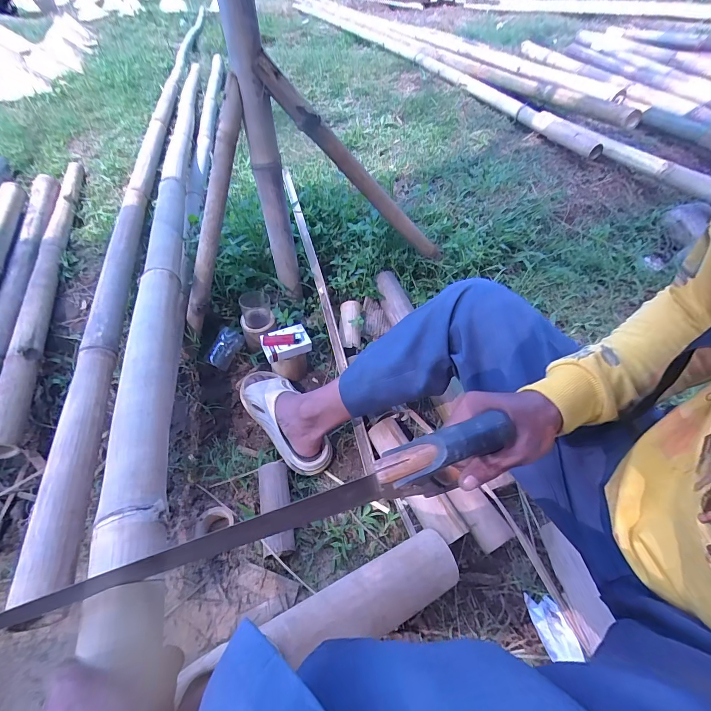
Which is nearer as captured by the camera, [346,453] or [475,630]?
[475,630]

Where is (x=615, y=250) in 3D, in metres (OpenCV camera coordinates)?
(0.827, -0.335, 1.082)

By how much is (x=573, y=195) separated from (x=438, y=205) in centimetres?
49.7

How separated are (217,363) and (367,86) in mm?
1660

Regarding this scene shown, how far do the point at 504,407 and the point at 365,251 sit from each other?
73.3 cm

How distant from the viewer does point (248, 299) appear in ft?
2.588

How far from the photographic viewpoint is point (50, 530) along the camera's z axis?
17.48 inches

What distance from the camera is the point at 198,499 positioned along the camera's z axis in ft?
2.039

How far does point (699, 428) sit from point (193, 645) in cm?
65.6

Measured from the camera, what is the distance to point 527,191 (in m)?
1.171

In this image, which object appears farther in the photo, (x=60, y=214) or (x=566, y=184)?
(x=566, y=184)

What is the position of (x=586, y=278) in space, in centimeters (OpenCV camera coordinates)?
(69.3, -23.2, 101.9)

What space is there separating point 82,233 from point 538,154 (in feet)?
5.340

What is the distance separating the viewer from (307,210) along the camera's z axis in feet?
3.312

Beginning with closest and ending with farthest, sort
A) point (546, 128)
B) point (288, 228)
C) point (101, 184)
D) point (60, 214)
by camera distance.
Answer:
point (288, 228) < point (60, 214) < point (101, 184) < point (546, 128)

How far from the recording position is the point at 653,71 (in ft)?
5.089

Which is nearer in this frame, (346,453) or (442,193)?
(346,453)

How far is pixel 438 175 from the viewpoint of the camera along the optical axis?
1239mm

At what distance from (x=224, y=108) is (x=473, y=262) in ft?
2.202

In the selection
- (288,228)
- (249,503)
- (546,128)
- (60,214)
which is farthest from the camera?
(546,128)

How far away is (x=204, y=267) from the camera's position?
27.98 inches

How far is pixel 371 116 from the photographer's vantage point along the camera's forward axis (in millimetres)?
1542

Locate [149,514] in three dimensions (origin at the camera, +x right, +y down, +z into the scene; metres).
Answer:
(-0.213, 0.164, 0.351)
